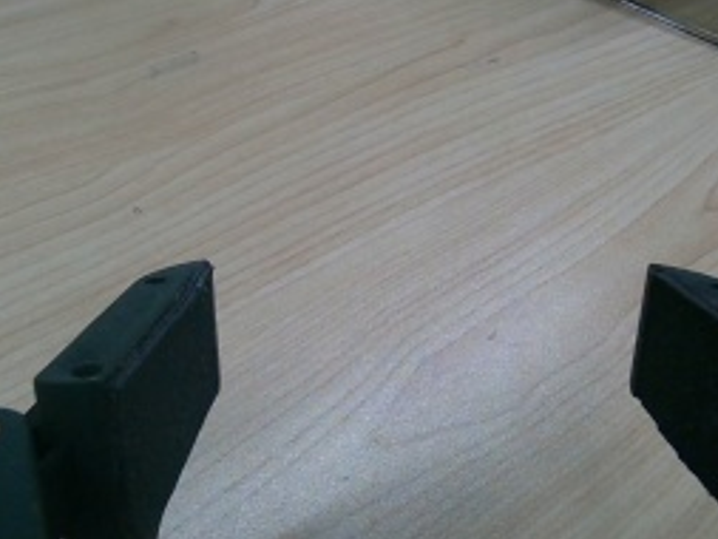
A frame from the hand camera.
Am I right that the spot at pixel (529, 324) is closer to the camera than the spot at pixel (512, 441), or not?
no

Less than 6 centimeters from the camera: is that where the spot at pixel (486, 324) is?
no

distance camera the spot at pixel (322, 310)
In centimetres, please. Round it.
16 centimeters

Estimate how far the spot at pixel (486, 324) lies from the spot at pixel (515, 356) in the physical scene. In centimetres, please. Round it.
1 centimeter

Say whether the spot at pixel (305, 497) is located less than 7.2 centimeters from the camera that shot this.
no

